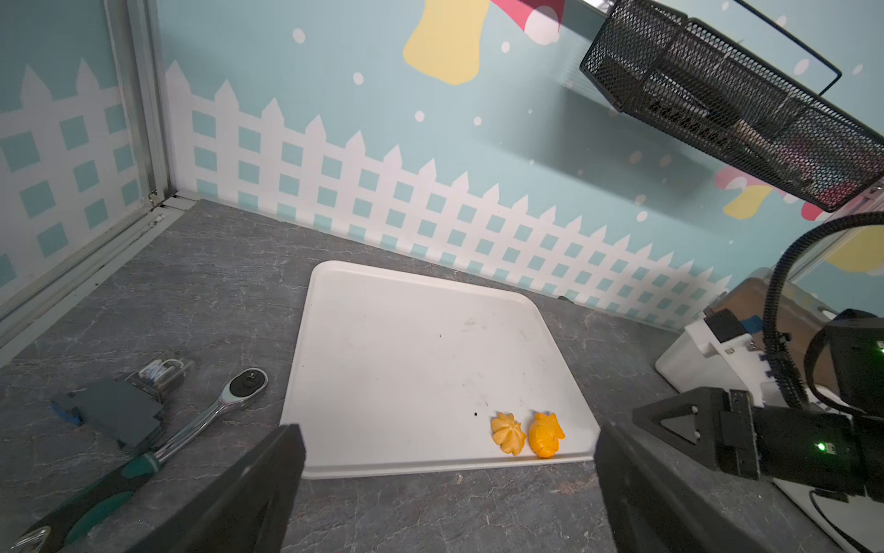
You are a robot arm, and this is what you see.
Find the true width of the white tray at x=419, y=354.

It's about 26.9 centimeters across.

